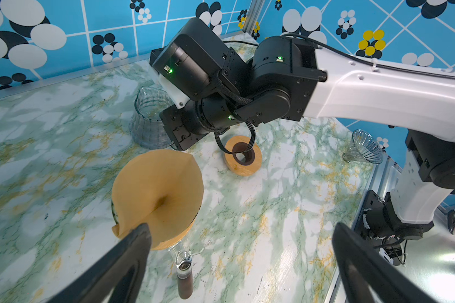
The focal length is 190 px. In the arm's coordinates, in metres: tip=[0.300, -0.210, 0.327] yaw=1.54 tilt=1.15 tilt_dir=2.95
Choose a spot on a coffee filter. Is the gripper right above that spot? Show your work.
Coffee filter: pixel (158, 190)
Spot straight below the gripper: (186, 263)
Error right in the picture ≈ -0.053 m
Error up in the picture ≈ 0.074 m
Picture right, in the arm's axes = (cos(yaw), sin(yaw)) = (cos(1.54), sin(1.54)) = (0.031, 1.000)
Picture up, in the arm's axes = (-sin(yaw), cos(yaw)) = (-1.000, 0.031)
Move = error right × picture right + error up × picture up = -0.053 × (0.031, 1.000) + 0.074 × (-1.000, 0.031) = (-0.076, -0.051) m
New position = tip + move = (0.300, -0.210) + (-0.076, -0.051) = (0.224, -0.261) m
Distance to move = √((-0.076)² + (-0.051)²) = 0.092 m
Lined up (within 0.02 m)? 0.092 ≥ 0.02, so no
